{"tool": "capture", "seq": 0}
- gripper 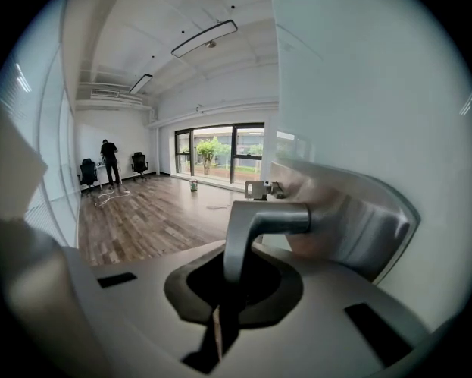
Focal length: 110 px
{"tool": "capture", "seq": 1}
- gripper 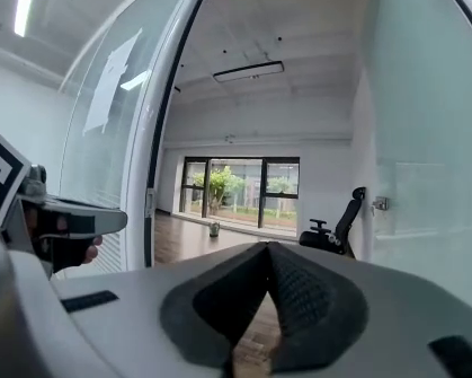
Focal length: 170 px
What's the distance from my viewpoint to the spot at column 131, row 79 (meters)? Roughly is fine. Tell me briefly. Somewhere near 0.5 m.
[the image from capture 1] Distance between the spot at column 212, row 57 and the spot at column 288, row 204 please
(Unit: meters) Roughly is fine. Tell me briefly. 3.5 m
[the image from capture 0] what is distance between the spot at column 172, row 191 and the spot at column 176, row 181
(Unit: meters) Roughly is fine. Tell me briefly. It's about 1.0 m.
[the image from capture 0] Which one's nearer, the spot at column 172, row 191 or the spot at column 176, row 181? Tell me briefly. The spot at column 172, row 191, I think.
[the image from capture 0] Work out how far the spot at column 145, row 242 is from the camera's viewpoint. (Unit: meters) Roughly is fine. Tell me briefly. 1.2 m, roughly.
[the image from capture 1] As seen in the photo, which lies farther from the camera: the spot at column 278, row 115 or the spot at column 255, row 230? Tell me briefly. It would be the spot at column 255, row 230.
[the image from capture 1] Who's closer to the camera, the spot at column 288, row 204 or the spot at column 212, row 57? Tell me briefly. Going with the spot at column 212, row 57.
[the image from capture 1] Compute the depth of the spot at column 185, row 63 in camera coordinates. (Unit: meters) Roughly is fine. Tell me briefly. It's about 2.9 m away.
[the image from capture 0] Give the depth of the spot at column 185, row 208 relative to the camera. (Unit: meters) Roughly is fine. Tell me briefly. About 2.2 m.
